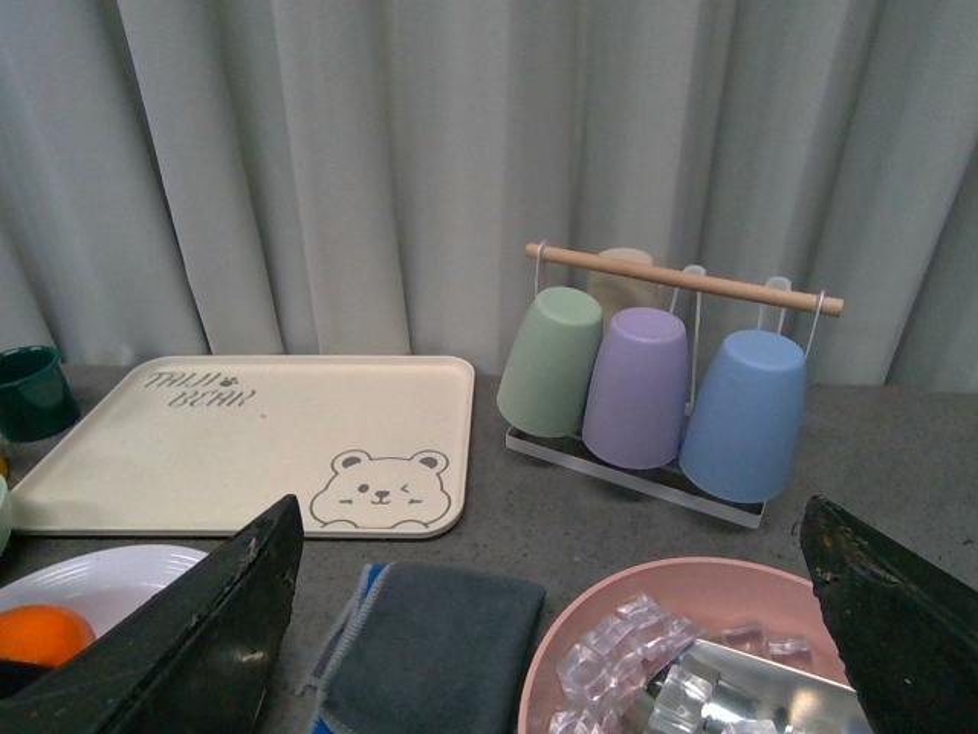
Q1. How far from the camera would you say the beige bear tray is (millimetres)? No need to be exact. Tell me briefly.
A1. The depth of the beige bear tray is 577 mm.

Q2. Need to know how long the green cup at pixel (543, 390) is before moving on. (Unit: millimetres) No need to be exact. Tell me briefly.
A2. The estimate for the length of the green cup at pixel (543, 390) is 124 mm.

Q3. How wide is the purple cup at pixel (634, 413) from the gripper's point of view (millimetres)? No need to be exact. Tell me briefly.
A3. Width-wise, the purple cup at pixel (634, 413) comes in at 69 mm.

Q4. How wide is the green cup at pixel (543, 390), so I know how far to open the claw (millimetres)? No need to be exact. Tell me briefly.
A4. The width across the green cup at pixel (543, 390) works out to 67 mm.

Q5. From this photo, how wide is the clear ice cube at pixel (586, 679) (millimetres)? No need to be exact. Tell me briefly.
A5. The breadth of the clear ice cube at pixel (586, 679) is about 27 mm.

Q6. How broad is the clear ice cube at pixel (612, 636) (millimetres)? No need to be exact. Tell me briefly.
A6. Edge to edge, the clear ice cube at pixel (612, 636) spans 21 mm.

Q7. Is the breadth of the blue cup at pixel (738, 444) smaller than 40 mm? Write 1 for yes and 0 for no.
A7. 0

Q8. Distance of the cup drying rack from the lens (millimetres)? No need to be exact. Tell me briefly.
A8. From the viewpoint of this photo, the cup drying rack is 512 mm away.

